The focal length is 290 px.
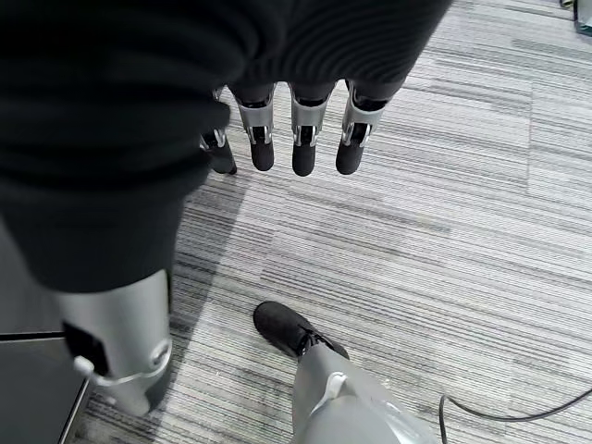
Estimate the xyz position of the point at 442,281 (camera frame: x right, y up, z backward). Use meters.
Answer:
(0.310, -0.090, -0.568)

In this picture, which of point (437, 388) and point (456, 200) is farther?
point (456, 200)

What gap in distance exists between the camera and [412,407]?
0.507 metres

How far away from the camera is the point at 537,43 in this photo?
733mm

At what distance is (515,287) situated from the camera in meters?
0.557

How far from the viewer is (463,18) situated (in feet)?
2.549

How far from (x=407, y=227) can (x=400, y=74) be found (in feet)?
1.880

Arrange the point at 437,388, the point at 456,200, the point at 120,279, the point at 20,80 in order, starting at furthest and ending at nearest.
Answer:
1. the point at 456,200
2. the point at 437,388
3. the point at 120,279
4. the point at 20,80

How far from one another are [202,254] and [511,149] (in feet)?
2.348

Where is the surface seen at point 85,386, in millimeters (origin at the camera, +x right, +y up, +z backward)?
(-207, -158, -306)

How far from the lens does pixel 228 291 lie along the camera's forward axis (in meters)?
0.587

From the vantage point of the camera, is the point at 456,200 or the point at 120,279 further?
the point at 456,200

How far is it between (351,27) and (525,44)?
1.006 meters

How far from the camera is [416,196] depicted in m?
0.626

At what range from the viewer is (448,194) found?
2.044ft

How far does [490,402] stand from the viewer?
50.2 cm

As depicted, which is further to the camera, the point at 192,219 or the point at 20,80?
the point at 192,219

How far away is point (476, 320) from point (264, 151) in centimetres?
56.4

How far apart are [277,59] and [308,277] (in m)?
0.535

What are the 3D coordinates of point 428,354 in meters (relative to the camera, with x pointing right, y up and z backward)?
(0.264, -0.216, -0.531)

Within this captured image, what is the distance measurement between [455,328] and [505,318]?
0.094m

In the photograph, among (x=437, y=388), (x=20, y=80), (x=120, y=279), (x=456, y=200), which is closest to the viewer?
(x=20, y=80)

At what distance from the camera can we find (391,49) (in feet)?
0.227
